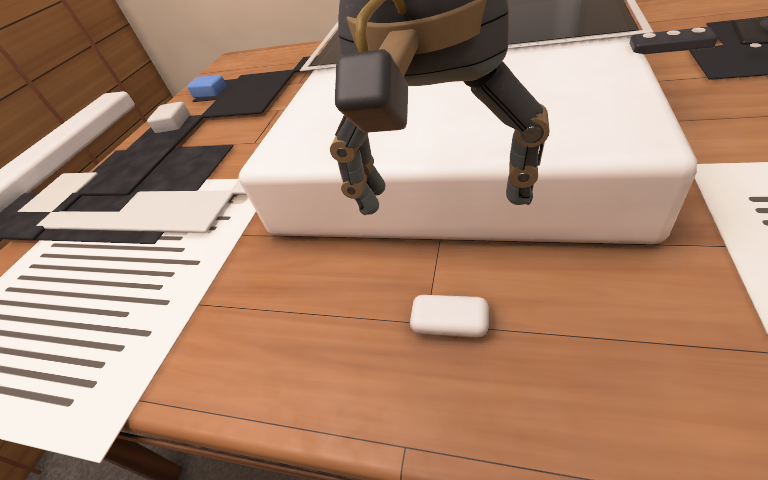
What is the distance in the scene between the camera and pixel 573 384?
1.323 ft

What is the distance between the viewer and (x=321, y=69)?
0.763 m

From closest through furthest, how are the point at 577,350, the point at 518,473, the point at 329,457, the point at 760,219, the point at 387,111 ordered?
the point at 387,111 < the point at 518,473 < the point at 329,457 < the point at 577,350 < the point at 760,219

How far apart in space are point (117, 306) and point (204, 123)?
566 mm

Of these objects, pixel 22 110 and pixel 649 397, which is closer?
pixel 649 397

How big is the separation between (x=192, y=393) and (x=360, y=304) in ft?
0.741

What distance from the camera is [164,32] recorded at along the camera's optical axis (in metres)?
1.528

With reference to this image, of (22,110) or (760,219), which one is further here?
(22,110)

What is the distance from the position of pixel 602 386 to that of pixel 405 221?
0.295 metres

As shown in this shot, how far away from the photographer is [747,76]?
0.700m

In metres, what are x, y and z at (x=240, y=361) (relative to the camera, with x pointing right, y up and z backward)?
(-0.178, -0.151, -0.498)

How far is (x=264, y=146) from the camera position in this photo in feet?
1.960

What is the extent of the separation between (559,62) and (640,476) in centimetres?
53.6

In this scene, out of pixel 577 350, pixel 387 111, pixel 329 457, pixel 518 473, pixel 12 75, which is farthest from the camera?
pixel 12 75

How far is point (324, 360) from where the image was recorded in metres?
0.476

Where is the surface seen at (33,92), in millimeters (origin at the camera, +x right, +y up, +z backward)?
(-1071, 451, -1228)

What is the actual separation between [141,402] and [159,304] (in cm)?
15.1

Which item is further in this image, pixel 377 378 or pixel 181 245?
pixel 181 245

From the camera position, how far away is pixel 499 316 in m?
0.472

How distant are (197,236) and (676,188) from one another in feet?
2.238

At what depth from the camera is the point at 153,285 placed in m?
0.622

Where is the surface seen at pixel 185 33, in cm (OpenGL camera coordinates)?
(-74.7, 77.7, -151.3)

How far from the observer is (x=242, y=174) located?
0.563 meters
